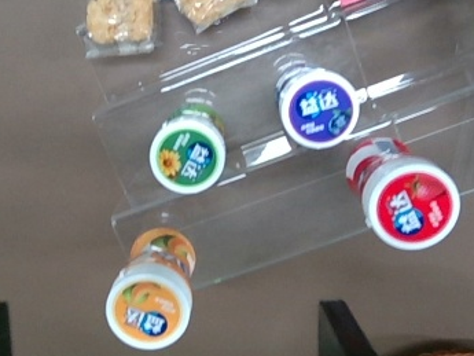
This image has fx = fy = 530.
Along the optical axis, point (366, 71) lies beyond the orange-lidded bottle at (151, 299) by 19.0 centimeters.
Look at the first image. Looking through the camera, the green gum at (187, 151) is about 38.1 centimeters away.
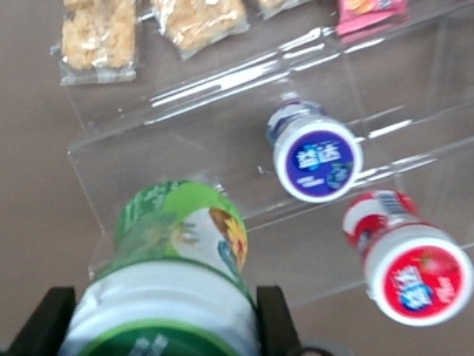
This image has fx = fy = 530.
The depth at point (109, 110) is 49.8 centimeters.
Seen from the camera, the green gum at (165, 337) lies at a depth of 12.7 centimeters.
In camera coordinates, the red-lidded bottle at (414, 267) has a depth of 30.2 centimeters.
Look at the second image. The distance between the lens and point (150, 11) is 45.5 centimeters.
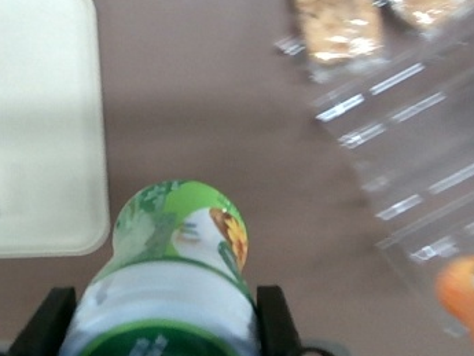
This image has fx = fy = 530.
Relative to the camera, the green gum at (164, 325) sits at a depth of 12.7 centimeters.
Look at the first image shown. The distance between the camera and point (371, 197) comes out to 32.6 centimeters.
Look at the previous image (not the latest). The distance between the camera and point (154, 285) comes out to 13.2 centimeters.
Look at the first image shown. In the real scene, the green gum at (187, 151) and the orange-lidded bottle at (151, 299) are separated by 10.5 centimeters, point to point.
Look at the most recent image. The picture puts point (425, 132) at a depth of 53.3 centimeters.
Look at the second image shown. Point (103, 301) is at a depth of 13.0 centimeters.
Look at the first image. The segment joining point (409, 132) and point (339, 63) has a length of 10.2 centimeters.
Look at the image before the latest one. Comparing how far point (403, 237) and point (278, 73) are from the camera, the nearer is point (403, 237).
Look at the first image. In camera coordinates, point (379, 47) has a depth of 52.6 centimeters.
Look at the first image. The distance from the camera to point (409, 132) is 55.0 centimeters.
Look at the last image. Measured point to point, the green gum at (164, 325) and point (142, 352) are 0.9 centimeters apart.
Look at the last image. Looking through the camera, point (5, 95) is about 47.7 centimeters away.
